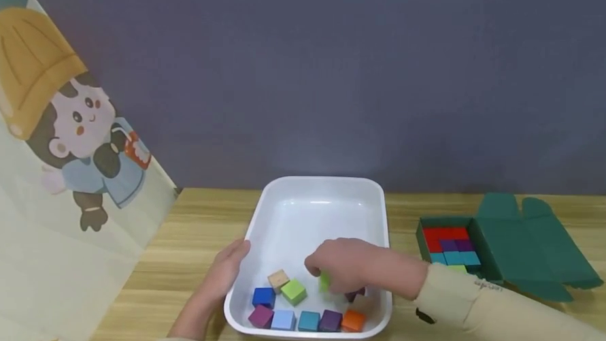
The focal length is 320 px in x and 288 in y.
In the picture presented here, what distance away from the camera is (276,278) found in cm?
54.4

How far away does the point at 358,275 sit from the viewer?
388mm

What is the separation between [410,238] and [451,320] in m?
0.310

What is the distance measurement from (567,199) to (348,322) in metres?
0.593

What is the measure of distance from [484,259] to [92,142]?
68.4cm

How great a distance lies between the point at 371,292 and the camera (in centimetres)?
52.5

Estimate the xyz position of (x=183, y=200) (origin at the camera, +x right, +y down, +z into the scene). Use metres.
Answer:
(-0.274, 0.078, 0.769)

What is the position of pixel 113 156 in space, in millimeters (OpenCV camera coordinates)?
(-326, -26, 597)

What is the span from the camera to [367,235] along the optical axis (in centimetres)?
56.3

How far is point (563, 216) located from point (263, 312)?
0.662m

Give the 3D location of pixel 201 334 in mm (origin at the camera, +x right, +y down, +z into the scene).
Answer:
(-142, 258, 457)

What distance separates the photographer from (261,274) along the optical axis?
57.2 centimetres

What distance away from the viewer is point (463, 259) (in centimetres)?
53.5

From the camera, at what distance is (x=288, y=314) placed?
494 millimetres

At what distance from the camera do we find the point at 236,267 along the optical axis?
51.4 centimetres

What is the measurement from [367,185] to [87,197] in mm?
472

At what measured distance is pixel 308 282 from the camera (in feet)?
1.820

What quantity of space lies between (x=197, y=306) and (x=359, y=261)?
0.807ft
